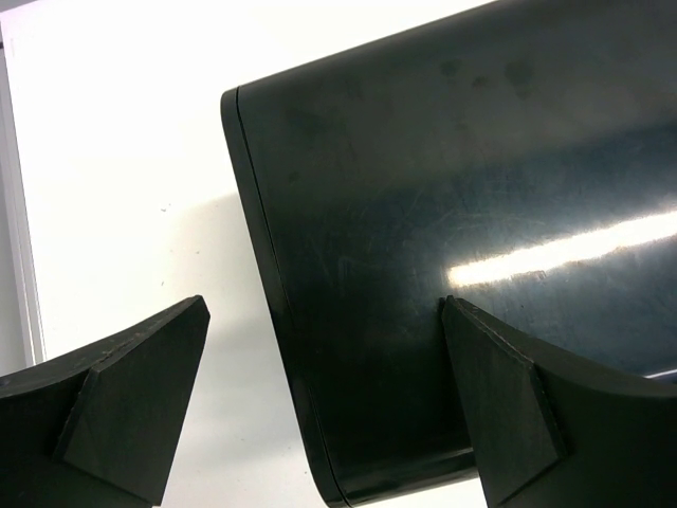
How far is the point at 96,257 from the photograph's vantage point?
373 mm

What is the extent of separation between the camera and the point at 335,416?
15.7cm

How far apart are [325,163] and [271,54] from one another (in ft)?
0.844

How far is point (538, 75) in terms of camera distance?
0.162 metres

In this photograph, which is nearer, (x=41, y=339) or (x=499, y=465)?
(x=499, y=465)

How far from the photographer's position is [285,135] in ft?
0.566

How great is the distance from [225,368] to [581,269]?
0.930 feet

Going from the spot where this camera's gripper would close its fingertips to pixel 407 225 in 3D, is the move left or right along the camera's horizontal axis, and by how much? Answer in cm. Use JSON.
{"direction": "right", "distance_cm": 3.2}

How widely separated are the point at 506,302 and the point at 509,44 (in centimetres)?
10.3

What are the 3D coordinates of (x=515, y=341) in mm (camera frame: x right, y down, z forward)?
(42, 21, 99)

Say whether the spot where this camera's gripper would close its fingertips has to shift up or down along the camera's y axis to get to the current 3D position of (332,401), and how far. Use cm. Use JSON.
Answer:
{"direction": "down", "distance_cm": 3.8}

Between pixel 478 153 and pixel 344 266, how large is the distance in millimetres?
68

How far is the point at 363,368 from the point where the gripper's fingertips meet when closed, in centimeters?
3.0

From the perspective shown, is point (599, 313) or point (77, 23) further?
point (77, 23)

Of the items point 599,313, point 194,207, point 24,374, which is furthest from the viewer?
point 194,207

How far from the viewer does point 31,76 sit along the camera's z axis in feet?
1.334

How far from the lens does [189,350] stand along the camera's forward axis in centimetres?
13.3

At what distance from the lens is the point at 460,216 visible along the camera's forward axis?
6.27 inches

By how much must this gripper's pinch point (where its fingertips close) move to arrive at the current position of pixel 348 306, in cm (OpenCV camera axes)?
(0.9, 0.2, 1.2)

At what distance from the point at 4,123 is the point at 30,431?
0.474 metres

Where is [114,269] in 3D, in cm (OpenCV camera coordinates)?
(-20.4, 1.3, 36.9)

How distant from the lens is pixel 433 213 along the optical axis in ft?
0.527

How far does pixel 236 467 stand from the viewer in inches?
13.21

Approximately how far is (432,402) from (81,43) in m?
0.464

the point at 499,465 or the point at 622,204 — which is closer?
the point at 499,465

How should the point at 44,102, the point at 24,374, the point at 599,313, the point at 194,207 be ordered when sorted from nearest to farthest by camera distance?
1. the point at 24,374
2. the point at 599,313
3. the point at 194,207
4. the point at 44,102

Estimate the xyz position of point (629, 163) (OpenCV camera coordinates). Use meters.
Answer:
(0.108, -0.034, 0.154)
